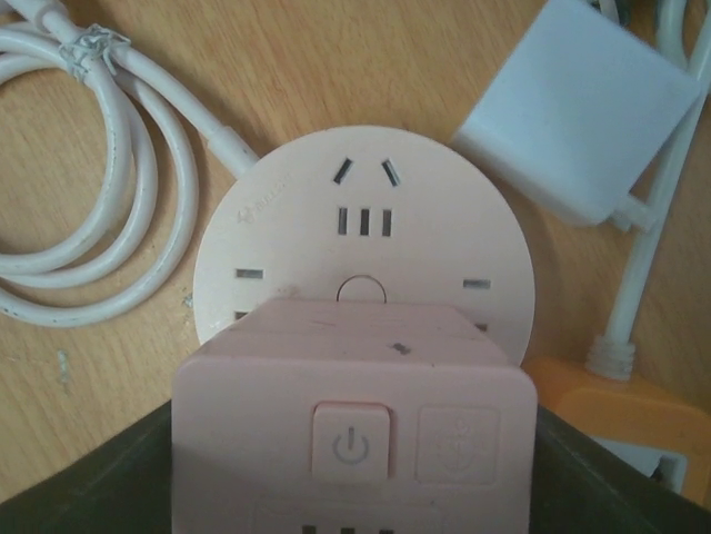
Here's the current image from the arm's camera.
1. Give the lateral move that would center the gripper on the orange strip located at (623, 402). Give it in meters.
The left/right displacement of the orange strip located at (623, 402) relative to the tool tip is 0.077 meters to the right.
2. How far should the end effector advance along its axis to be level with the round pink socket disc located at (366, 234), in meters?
Projected onto the approach axis, the distance from the fingertips to the round pink socket disc located at (366, 234) comes to 0.045 meters.
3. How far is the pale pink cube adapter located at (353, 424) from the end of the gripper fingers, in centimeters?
The distance separating the pale pink cube adapter located at (353, 424) from the fingertips is 2.9 centimeters.
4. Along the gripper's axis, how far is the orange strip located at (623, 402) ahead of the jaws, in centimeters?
Measured along the approach axis, the fingertips are short of the orange strip located at (623, 402) by 2.4 centimeters.
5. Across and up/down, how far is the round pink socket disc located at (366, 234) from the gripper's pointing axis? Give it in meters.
In the end effector's frame, pointing the fingers straight at the round pink socket disc located at (366, 234) calls for a shift of 0.003 meters to the right and 0.025 meters up.
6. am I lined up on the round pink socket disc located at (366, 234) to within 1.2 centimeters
no
